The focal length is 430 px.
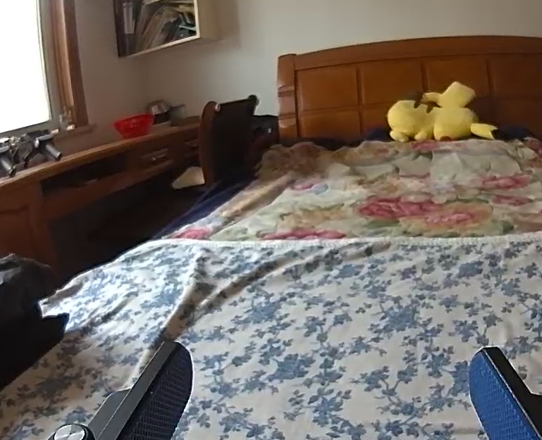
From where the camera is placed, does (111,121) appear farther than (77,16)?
Yes

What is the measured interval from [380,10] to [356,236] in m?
1.435

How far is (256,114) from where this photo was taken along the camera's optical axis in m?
2.290

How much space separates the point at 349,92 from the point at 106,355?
5.583 ft

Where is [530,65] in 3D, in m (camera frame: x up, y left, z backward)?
(0.725, -1.160, -1.635)

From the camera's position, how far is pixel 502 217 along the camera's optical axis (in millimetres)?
920

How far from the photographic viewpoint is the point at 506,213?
949 millimetres

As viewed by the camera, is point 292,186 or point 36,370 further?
point 292,186

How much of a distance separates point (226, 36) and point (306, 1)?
0.480 m

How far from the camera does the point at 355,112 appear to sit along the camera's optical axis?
1.973 meters

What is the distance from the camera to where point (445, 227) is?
93.1 centimetres

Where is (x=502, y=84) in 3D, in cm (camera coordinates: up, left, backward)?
(63.0, -102.5, -169.2)

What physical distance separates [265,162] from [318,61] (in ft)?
2.105

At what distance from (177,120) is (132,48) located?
0.494 metres

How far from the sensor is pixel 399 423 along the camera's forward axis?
398 mm

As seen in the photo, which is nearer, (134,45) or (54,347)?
(54,347)

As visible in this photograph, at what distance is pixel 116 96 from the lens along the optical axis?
2.208 m

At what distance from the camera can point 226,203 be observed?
141.8 cm

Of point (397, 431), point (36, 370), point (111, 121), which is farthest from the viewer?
point (111, 121)

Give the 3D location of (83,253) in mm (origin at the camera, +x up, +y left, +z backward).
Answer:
(-126, 742, -1594)

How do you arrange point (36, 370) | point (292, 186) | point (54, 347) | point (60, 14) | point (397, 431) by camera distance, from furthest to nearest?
point (60, 14) → point (292, 186) → point (54, 347) → point (36, 370) → point (397, 431)

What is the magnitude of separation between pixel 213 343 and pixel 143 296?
255 mm

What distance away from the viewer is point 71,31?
1853 millimetres
